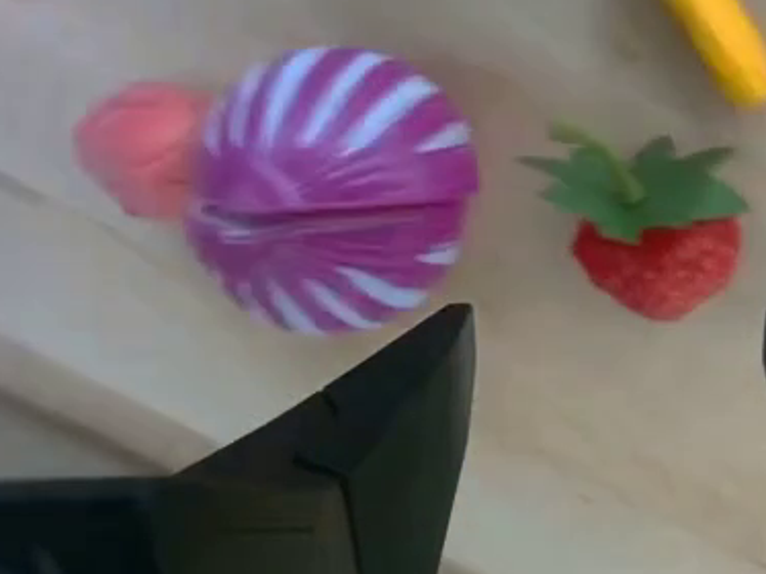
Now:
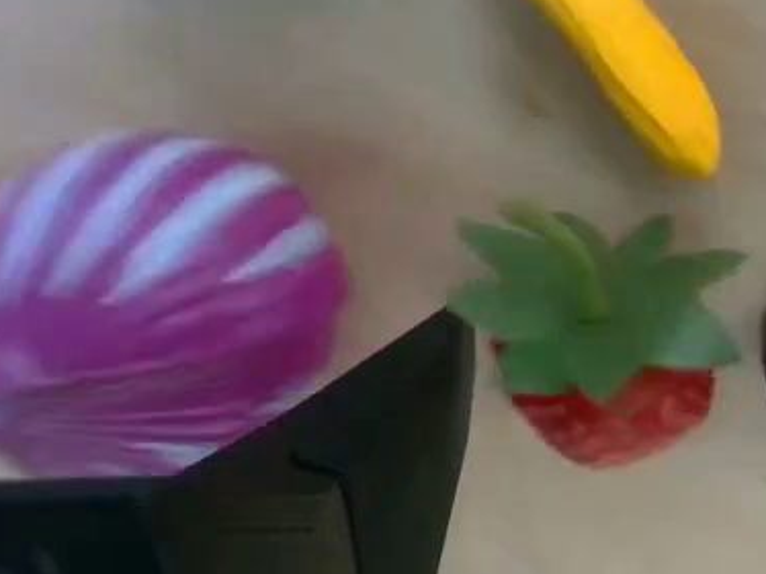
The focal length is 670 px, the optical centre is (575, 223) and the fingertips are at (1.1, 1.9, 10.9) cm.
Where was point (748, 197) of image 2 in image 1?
out of view
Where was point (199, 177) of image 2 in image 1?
[389, 79]
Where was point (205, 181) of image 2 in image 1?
[394, 83]
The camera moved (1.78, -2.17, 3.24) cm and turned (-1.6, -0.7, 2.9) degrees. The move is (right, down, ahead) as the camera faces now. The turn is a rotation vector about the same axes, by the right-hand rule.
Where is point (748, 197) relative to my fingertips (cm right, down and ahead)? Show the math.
In image 1: out of view, so can't triangulate
Depth ~ 10.7 cm
Right of the camera = (x - centre x) * depth / focal length = (748 - 575) * 10.7 / 670 = 2.8 cm
Down from the camera = (y - centre y) * depth / focal length = (197 - 223) * 10.7 / 670 = -0.4 cm
Offset = (right, down, depth) - fingertips = (2.8, -0.4, 10.7) - (1.1, 1.9, 10.9) = (1.7, -2.3, -0.2) cm
Would closing now pinch that exact spot? no
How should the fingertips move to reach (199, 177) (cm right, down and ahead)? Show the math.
In image 1: (389, 79)
Lens distortion: small
Corrected for the turn = (389, 79) rotated by (1.6, 0.7, -2.9) degrees = (389, 69)
Parallax in x = 389 - 199 = 190 px
Pixels from centre = 389 - 575 = -186 px
Depth = (focal length * move right - pixels from centre * move ahead) / parallax = (670 * 1.78 - (-186) * 3.24) / 190 = (1192.6 - (-602.64)) / 190 = 1795.24 / 190 = 9.4 cm
Right of the camera = (x - centre x) * depth / focal length = (199 - 575) * 9.4 / 670 = -5.3 cm
Down from the camera = (y - centre y) * depth / focal length = (177 - 223) * 9.4 / 670 = -0.6 cm
Offset = (right, down, depth) - fingertips = (-5.3, -0.6, 9.4) - (1.1, 1.9, 10.9) = (-6.4, -2.5, -1.5) cm
Would closing now pinch that exact spot? no
